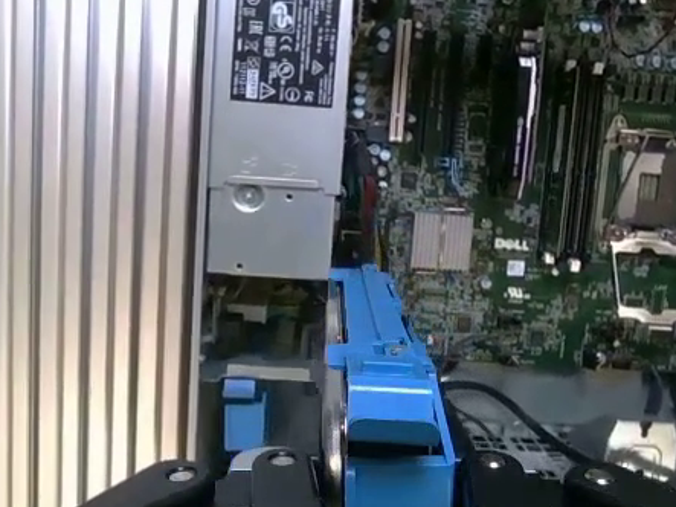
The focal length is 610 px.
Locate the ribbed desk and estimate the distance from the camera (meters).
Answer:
(25,174), 0.451 meters

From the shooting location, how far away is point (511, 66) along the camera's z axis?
39.5 cm

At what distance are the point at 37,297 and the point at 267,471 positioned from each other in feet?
1.380

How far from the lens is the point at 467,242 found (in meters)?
0.447

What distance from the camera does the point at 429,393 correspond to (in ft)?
0.413

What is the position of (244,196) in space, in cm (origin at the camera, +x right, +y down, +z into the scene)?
(-4.7, -2.9, 30.1)

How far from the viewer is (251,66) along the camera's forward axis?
290 millimetres

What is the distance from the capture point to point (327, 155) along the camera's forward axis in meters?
0.299

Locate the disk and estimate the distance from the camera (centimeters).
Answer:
[382, 390], 12.5 centimeters

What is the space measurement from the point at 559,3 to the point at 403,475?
0.415 metres

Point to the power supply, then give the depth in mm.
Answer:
(275, 98), 293 mm

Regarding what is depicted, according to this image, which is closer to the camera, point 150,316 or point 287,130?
point 287,130

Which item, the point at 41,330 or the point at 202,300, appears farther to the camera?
the point at 41,330

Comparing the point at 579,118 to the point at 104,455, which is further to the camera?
the point at 104,455

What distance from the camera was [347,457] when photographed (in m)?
0.121

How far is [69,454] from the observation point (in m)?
0.483

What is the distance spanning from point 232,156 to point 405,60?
0.603ft

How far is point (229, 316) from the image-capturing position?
1.130 ft

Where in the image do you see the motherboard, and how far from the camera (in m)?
[542, 206], 0.454 m

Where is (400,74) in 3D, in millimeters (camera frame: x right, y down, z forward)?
(44, -127, 424)

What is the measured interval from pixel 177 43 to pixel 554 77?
279 millimetres
